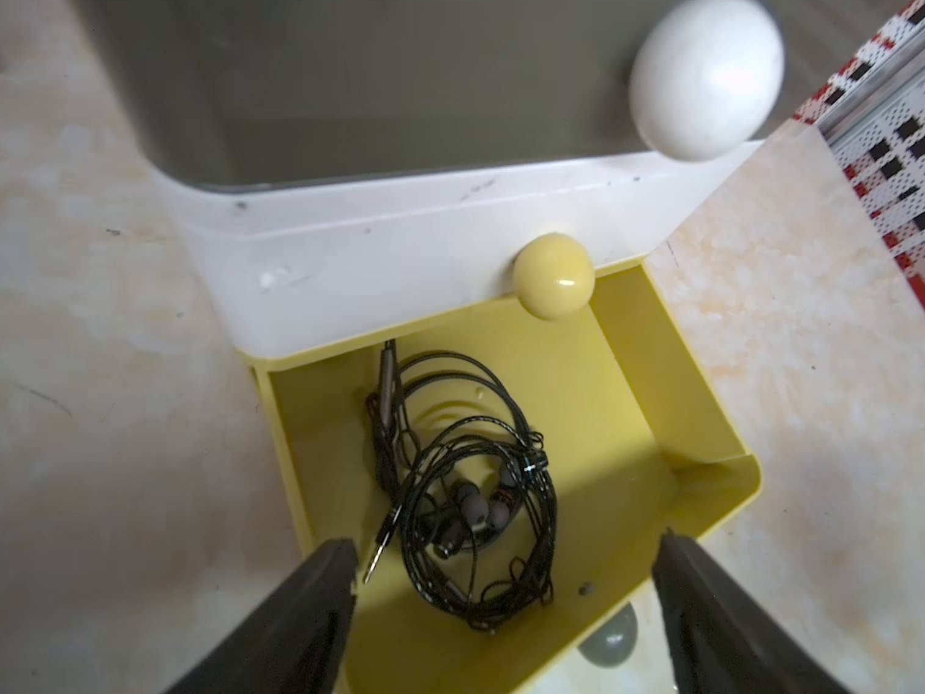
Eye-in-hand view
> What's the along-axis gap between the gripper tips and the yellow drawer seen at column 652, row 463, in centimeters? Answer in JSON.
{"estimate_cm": 12.4}
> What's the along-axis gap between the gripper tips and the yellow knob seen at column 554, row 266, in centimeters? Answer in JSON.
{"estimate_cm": 6.6}
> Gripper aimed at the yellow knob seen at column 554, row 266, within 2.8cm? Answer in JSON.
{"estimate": false}
